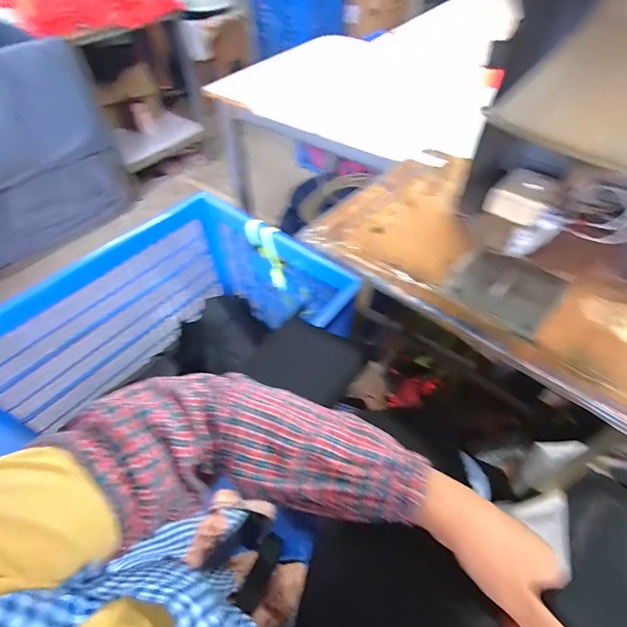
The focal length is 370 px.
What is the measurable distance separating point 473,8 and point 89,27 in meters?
1.440

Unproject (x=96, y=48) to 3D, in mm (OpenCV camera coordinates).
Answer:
(-953, -1164, 1626)

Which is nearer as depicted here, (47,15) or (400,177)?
(400,177)

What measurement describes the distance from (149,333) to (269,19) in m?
2.226

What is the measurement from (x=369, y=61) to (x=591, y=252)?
3.800ft

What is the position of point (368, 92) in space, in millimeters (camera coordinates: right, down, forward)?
(204, -823, 1380)

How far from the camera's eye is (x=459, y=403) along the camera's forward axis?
1.062m

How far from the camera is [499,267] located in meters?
0.533

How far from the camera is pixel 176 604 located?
7.75 inches

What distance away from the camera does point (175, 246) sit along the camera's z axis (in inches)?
45.35

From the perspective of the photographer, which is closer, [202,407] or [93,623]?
[93,623]

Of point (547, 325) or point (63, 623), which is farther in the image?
point (547, 325)

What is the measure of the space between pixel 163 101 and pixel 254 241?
1881 millimetres

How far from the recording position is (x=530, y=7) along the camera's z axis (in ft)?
4.793

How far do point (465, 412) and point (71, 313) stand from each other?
112.7cm

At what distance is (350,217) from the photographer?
611mm

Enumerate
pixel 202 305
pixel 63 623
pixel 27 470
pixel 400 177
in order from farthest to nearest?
pixel 202 305, pixel 400 177, pixel 27 470, pixel 63 623

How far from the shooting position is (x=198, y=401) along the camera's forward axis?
30.4cm

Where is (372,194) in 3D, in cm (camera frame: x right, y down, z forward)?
(10.2, -20.4, 63.6)

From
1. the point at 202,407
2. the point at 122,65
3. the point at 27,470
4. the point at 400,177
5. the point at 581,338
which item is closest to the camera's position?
the point at 27,470

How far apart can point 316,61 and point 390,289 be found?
1.082 metres

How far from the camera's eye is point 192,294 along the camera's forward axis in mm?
1311

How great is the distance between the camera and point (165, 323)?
1.275 meters
